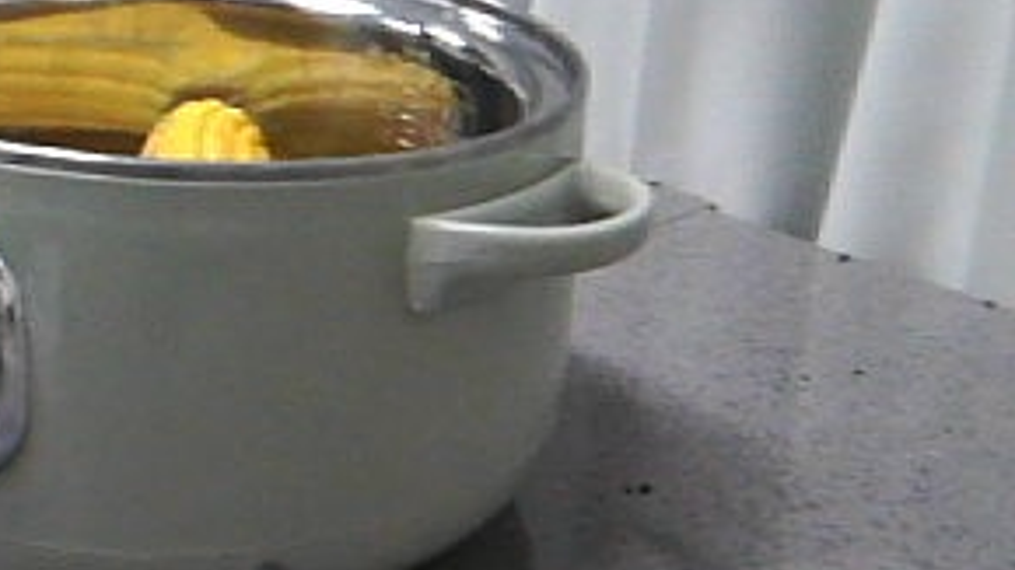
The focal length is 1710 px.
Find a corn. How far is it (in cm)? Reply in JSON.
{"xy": [201, 127], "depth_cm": 53.3}
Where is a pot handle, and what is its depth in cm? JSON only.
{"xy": [551, 229], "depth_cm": 43.5}
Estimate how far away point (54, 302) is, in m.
0.392
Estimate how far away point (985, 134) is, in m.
0.697
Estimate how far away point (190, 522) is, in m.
0.412
